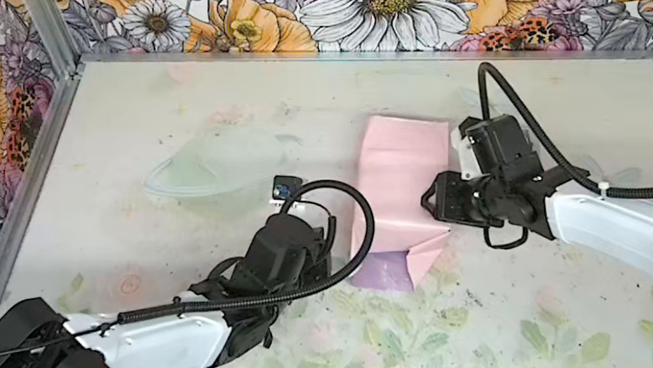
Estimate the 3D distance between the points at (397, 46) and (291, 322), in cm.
59.9
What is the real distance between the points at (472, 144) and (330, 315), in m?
0.336
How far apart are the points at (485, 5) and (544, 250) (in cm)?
47.2
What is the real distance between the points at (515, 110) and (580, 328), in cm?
39.1
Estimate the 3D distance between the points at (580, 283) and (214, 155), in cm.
62.0
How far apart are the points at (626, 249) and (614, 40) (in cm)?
79.0
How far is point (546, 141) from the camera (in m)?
0.673
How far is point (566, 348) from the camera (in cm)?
88.2
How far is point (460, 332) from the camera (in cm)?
89.8
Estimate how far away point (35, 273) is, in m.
0.958
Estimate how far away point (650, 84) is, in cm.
122.9
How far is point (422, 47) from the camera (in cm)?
128.8
